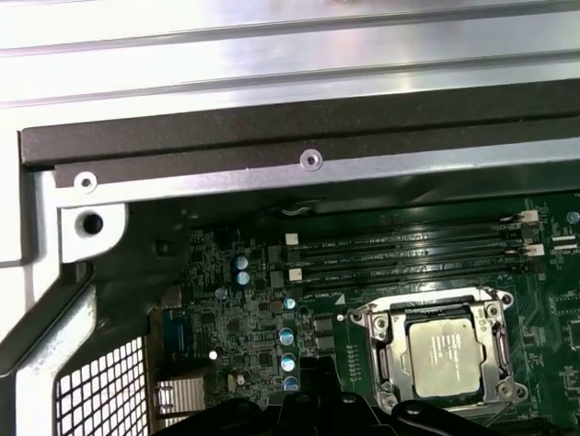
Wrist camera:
Prompt: How far from the cpu cover at 392,352 is pixel 289,77 in millimetres? Leave out the unit.
Response: 197

Prompt: The cpu cover at 392,352 is how far from the camera in millimetres? Leave out the unit.
Response: 215

Prompt: Taking depth into account, what's the distance between pixel 73,315 and pixel 498,25 in millimetres? Leave out the unit.
Response: 322

Prompt: Which of these is closer to the viewer: pixel 569,19 or pixel 315,257?
Response: pixel 315,257

